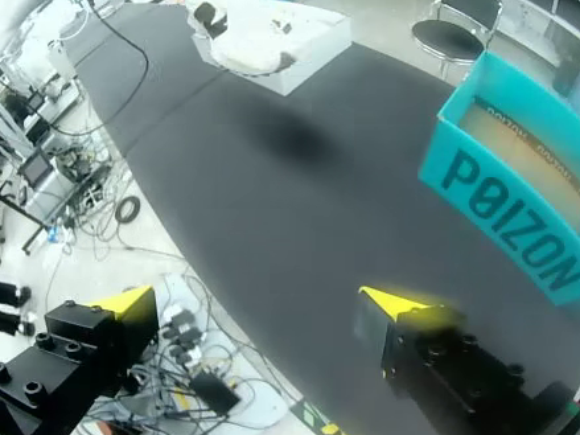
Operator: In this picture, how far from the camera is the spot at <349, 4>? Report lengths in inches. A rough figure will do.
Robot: 87 inches
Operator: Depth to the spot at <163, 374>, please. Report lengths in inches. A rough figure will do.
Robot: 37 inches
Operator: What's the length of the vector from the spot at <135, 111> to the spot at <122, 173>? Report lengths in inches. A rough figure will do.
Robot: 46 inches
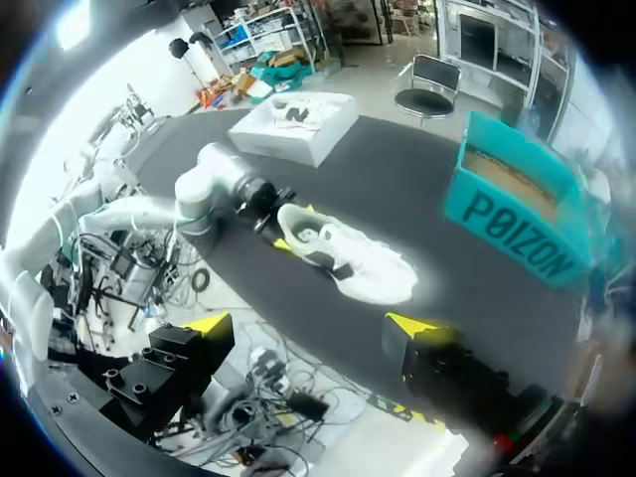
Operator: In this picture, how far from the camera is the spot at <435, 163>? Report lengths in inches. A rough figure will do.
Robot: 19 inches
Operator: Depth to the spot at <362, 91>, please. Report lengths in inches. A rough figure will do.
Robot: 82 inches
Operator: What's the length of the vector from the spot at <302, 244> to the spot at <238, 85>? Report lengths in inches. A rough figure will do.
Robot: 143 inches
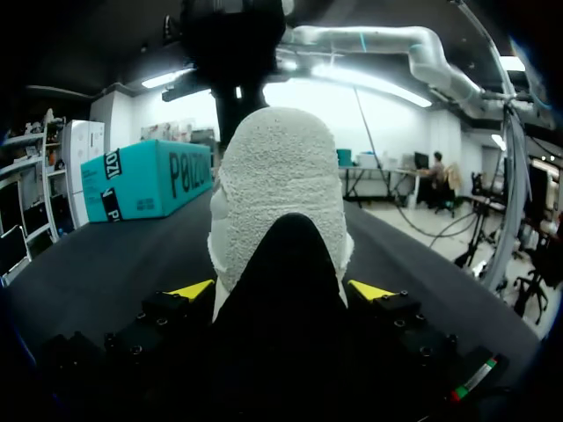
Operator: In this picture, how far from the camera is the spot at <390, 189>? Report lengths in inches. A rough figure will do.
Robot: 135 inches
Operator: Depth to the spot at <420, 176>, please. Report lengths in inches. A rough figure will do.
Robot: 119 inches
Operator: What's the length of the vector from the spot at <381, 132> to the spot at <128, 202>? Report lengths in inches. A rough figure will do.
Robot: 158 inches
